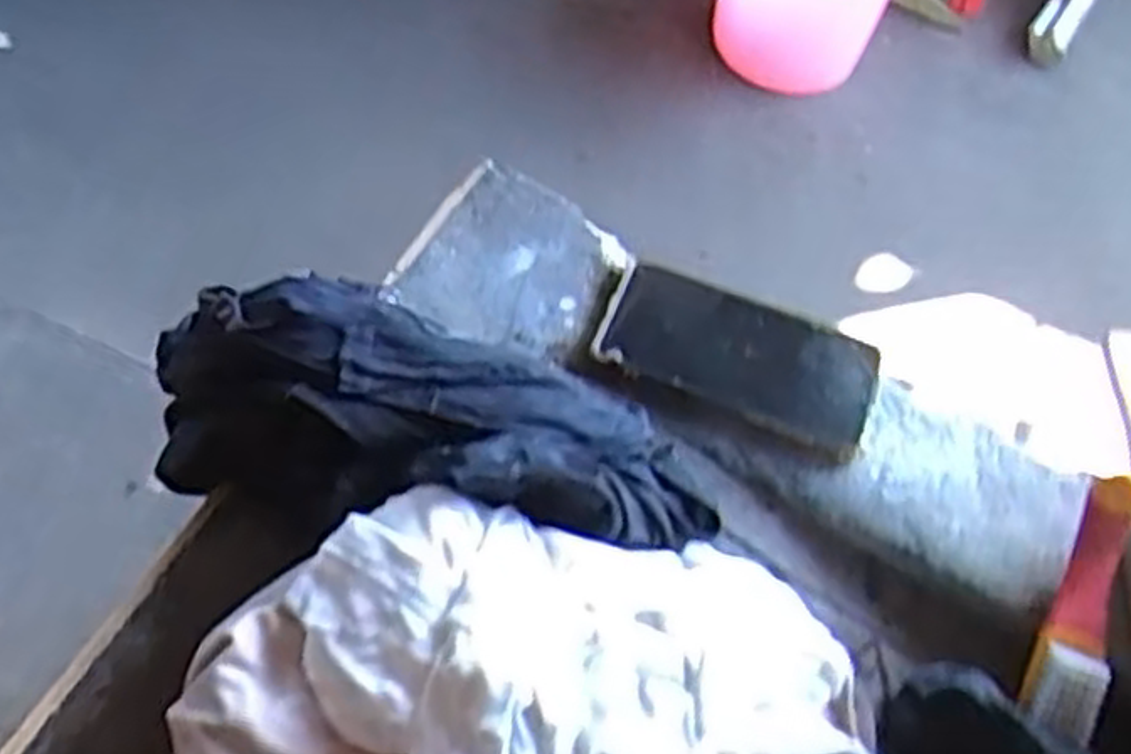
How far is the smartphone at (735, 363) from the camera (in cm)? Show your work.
Opposite edges: (610, 299), (870, 409)
True size across the line of sight ≈ 15.3 cm
Size in pixels = √((870 - 610)² + (409 - 299)²) = 282 px
Focal length ≈ 1130 px
Distance from the camera = focal length · true size / size in pixels = 1130 · 15.3 / 282 = 61.3 cm
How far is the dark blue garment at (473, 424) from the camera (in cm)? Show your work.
Opposite edges: (154, 473), (715, 509)
True size across the line of sight ≈ 25.6 cm
Size in pixels = √((715 - 154)² + (509 - 473)²) = 562 px
Distance from the camera = focal length · true size / size in pixels = 1130 · 25.6 / 562 = 51.5 cm
